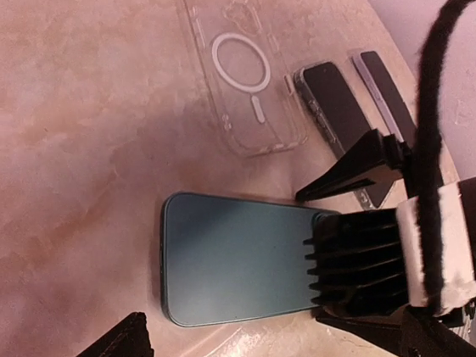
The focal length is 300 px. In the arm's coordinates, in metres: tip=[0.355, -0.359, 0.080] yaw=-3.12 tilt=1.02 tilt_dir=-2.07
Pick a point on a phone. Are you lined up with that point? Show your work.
Phone: pixel (235, 265)
Going straight down, the gripper lands at: (194, 317)
Error right in the picture ≈ 0.025 m
Error up in the picture ≈ 0.029 m
Picture right, in the arm's axes = (cos(yaw), sin(yaw)) = (cos(-3.12), sin(-3.12)) = (-1.000, -0.022)
Picture up, in the arm's axes = (-sin(yaw), cos(yaw)) = (0.022, -1.000)
Move = error right * picture right + error up * picture up = 0.025 * (-1.000, -0.022) + 0.029 * (0.022, -1.000) = (-0.024, -0.030) m
Target = tip + move = (0.355, -0.359) + (-0.024, -0.030) = (0.331, -0.389) m
Length of the move = sqrt((-0.024)^2 + (-0.030)^2) = 0.038 m
Lined up (within 0.02 m)? 0.038 >= 0.02, so no
